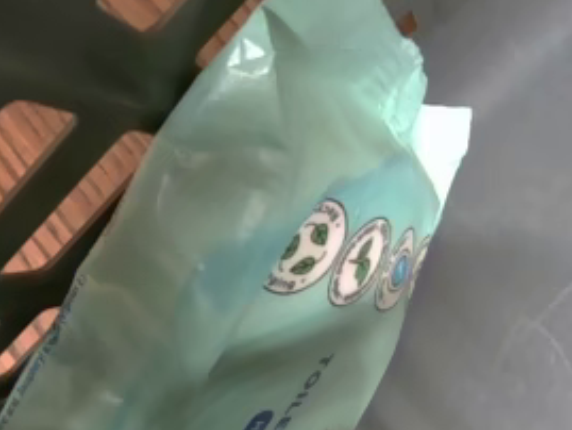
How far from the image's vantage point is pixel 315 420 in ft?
0.395

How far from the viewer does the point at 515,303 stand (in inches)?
5.77

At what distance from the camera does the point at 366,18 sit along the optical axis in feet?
0.289

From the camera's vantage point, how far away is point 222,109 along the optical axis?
0.081 metres

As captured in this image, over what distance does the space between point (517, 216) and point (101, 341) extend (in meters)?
0.091

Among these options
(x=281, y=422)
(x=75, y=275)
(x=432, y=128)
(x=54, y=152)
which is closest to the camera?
(x=54, y=152)

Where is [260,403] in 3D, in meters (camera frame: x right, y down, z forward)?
(-0.004, 0.029, 0.104)

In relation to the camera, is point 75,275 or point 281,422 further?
point 281,422

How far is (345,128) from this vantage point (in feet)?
0.299

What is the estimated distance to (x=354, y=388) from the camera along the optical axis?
12.4 centimetres

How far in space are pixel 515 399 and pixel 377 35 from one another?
9.0cm

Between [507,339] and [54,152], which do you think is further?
[507,339]

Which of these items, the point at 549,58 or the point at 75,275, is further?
the point at 549,58

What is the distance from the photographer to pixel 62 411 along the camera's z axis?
0.091 metres

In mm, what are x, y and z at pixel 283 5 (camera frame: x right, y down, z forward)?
(-1, -22, 78)

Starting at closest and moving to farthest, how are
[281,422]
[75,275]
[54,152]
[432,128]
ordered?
[54,152]
[75,275]
[281,422]
[432,128]

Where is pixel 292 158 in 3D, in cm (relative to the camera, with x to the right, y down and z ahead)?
(0.0, -0.6, 8.3)

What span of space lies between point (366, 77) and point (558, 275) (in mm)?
72

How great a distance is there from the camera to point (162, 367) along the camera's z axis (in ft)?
0.293

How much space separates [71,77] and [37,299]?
0.146 ft

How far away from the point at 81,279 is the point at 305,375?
0.131ft

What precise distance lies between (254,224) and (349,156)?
0.016m

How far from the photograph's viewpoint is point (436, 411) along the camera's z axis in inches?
5.95
